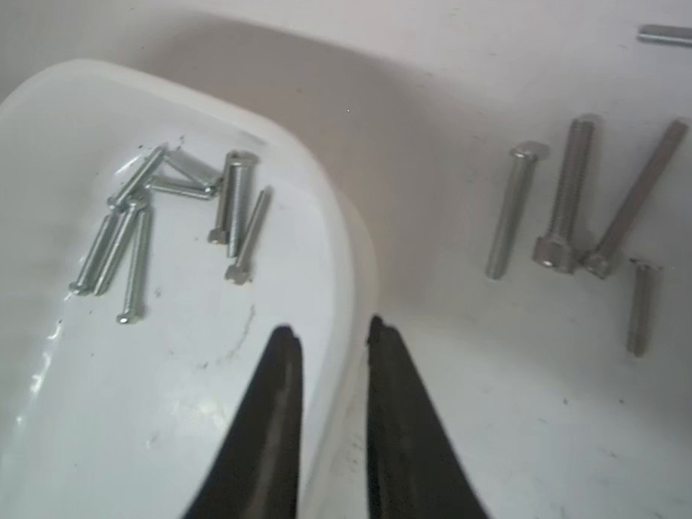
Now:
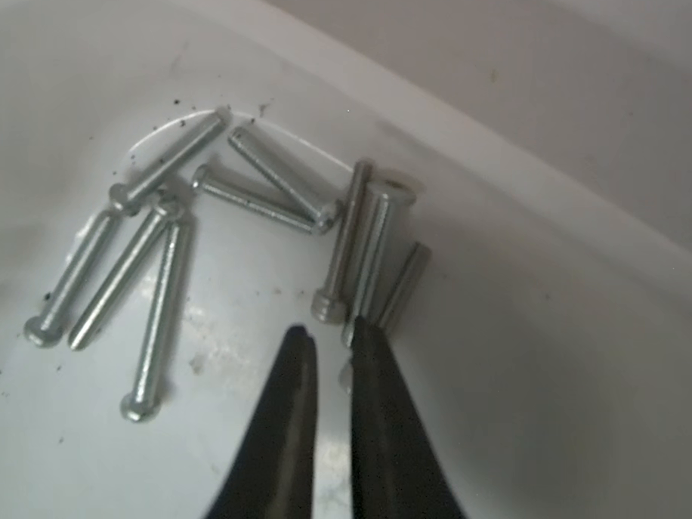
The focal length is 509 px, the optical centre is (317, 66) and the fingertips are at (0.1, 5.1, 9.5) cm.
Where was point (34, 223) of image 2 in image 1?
[69, 225]
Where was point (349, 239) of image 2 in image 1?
[226, 195]
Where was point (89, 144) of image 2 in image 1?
[95, 177]
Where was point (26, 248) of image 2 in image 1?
[66, 240]
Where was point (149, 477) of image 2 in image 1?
[135, 361]
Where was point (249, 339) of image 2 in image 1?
[183, 271]
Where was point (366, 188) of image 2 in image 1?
[232, 165]
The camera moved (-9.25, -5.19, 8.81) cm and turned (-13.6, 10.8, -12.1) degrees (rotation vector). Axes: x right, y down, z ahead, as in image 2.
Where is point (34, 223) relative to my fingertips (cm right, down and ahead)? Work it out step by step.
Same point in image 1: (69, 225)
Lens distortion: small
Corrected for the turn = (69, 225) rotated by (13.6, -10.8, 12.1) degrees = (-70, 41)
Parallax in y = 41 − 223 = -182 px
Pixels from centre = 41 − 66 = -25 px
Depth = (focal length × move down − pixels from centre × move ahead) / parallax = (509 × (-5.19) − (-25) × 8.81) / (-182) = (-2641.71 − (-220.25)) / (-182) = -2421.46 / (-182) = 13.3 cm
Right of the camera ≈ -7.4 cm
Down from the camera ≈ 3.9 cm
From the fingertips = (right, down, depth) − fingertips = (-7.4, 3.9, 13.3) − (0.1, 5.1, 9.5) = (-7.5, -1.2, 3.8) cm
Would closing now pinch that exact spot? no
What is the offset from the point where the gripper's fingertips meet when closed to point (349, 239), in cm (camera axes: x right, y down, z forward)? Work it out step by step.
Same point in image 1: (226, 195)
Lens distortion: small
Corrected for the turn = (226, 195) rotated by (13.6, -10.8, 12.1) degrees = (113, 43)
Parallax in x = 113 − 349 = -236 px
Pixels from centre = 113 − 317 = -204 px
Depth = (focal length × move right − pixels from centre × move ahead) / parallax = (509 × (-9.25) − (-204) × 8.81) / (-236) = (-4708.25 − (-1797.24)) / (-236) = -2911.01 / (-236) = 12.3 cm
Right of the camera ≈ 0.8 cm
Down from the camera ≈ 3.9 cm
From the fingertips = (right, down, depth) − fingertips = (0.8, 3.9, 12.3) − (0.1, 5.1, 9.5) = (0.7, -1.2, 2.8) cm
Would closing now pinch that exact spot? no
